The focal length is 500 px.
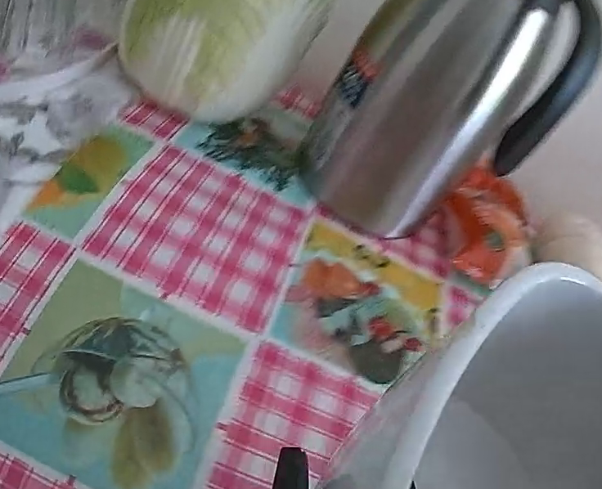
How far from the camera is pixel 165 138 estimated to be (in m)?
0.373

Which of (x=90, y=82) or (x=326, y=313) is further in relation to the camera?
(x=90, y=82)

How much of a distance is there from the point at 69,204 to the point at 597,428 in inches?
12.00

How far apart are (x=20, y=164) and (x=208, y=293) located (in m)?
0.164

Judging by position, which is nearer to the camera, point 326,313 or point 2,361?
point 2,361

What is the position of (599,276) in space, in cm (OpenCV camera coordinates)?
(25.3, 1.9, 37.3)

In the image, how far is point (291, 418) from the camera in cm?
26.2

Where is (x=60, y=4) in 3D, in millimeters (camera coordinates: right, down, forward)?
(-192, -201, 339)

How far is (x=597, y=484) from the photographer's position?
0.124 metres

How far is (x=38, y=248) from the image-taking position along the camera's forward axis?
26.8cm

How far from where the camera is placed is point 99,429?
0.218 metres

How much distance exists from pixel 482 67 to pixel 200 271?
8.66 inches

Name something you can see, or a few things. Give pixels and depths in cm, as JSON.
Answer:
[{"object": "steel thermos jug", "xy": [462, 59], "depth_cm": 29.7}, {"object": "large white bowl", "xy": [544, 410], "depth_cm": 13.3}]

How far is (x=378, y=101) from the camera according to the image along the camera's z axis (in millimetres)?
333

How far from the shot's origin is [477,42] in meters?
0.289

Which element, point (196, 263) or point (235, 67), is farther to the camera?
point (235, 67)

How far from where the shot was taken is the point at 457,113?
319 millimetres

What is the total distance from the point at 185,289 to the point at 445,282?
208 mm
